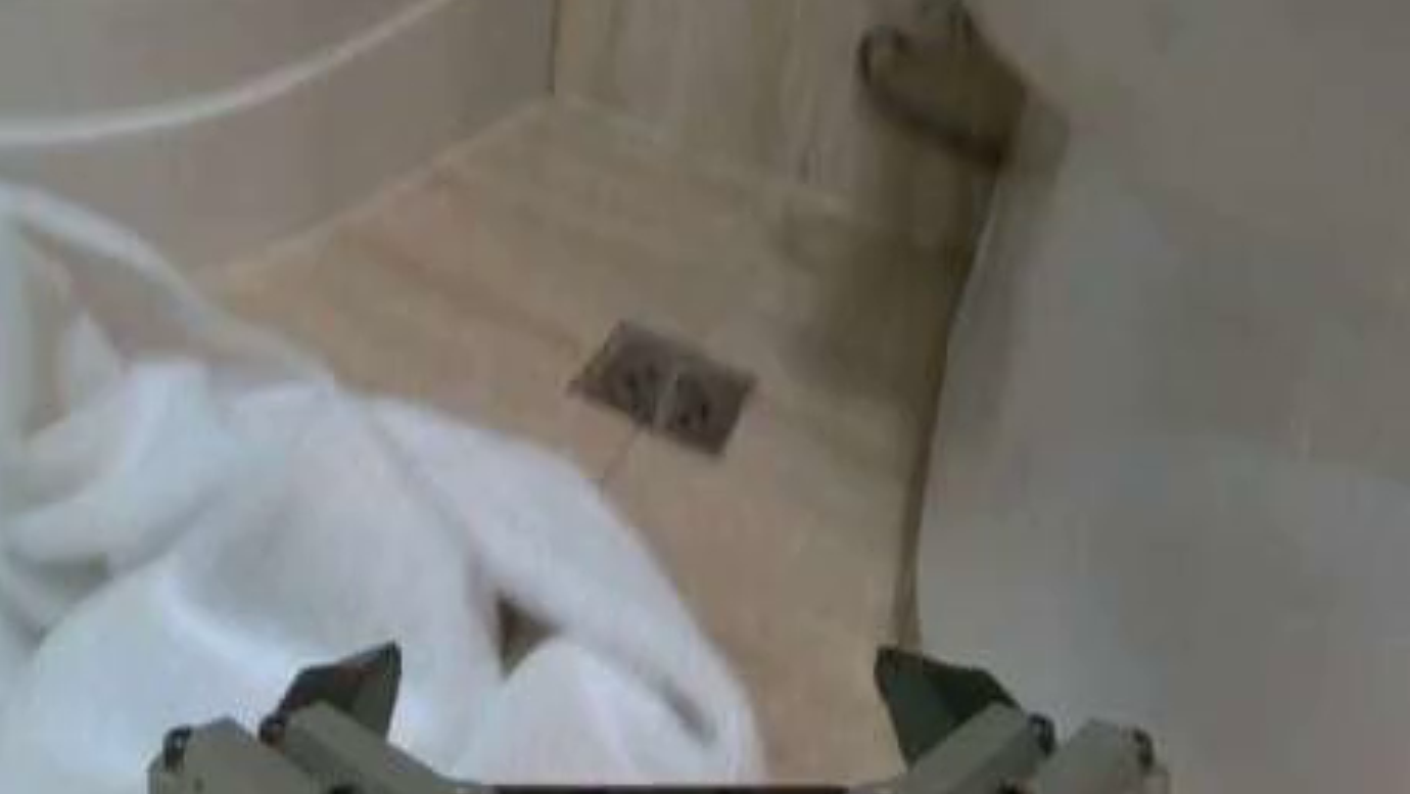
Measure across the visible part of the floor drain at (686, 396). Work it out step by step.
Actual span ≈ 10.3 cm
Endpoints: (596, 353), (737, 420)
Span in pixels = √((737 - 596)² + (420 - 353)²) = 156 px
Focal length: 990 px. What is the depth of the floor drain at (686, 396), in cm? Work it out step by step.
Depth = focal length × actual span / span in pixels = 990 × 10.3 / 156 = 65.4 cm
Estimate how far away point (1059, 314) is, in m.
0.37
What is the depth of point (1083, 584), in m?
0.37
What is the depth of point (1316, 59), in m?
0.25
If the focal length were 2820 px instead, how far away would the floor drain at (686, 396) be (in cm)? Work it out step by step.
Depth = focal length × actual span / span in pixels = 2820 × 10.3 / 156 = 186.2 cm
